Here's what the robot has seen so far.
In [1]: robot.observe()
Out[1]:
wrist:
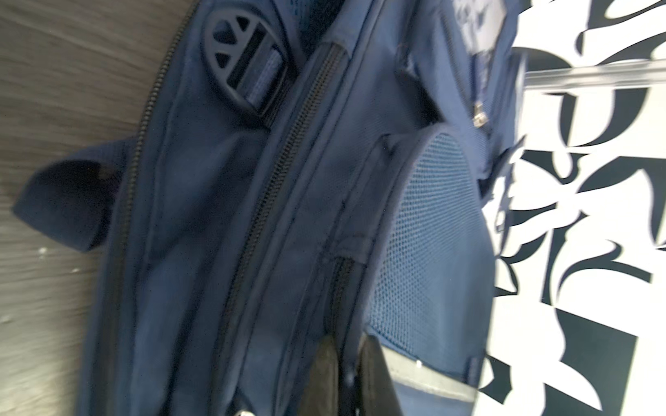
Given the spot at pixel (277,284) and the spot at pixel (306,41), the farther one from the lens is the spot at pixel (306,41).
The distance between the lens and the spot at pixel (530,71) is 61.2 centimetres.
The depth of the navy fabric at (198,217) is 11.0 centimetres.
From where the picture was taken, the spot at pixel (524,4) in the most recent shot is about 41.7 centimetres away.
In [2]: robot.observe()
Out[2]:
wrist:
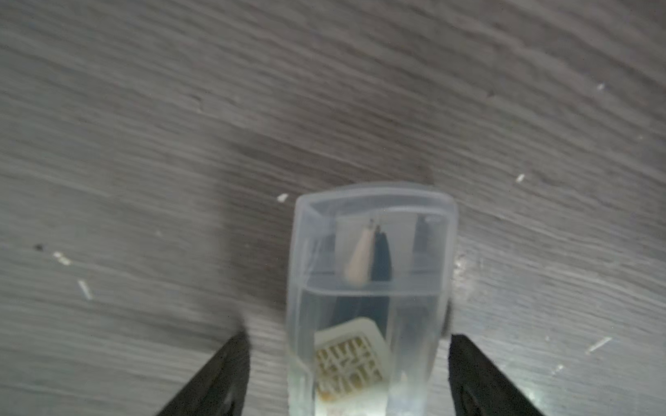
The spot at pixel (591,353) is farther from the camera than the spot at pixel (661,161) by 3.0 centimetres.
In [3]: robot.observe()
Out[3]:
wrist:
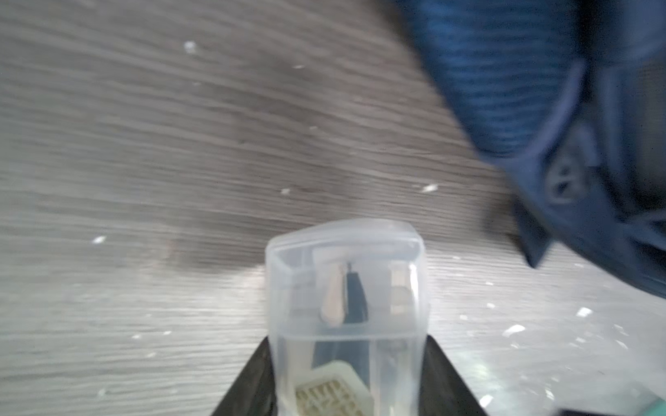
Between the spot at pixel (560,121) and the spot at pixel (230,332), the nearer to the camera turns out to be the spot at pixel (560,121).
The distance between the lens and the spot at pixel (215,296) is 11.8 centimetres.
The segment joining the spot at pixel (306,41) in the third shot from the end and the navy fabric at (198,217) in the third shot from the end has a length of 8.8 centimetres.
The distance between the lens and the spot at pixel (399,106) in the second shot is 6.7 centimetres.
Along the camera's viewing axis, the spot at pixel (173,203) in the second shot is 7.6 centimetres out.
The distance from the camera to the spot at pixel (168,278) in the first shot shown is 10.5 centimetres.
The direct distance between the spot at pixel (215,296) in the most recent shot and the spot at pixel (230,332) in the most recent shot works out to 1.9 centimetres.
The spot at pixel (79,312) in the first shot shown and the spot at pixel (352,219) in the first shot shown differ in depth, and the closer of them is the spot at pixel (352,219) in the first shot shown.
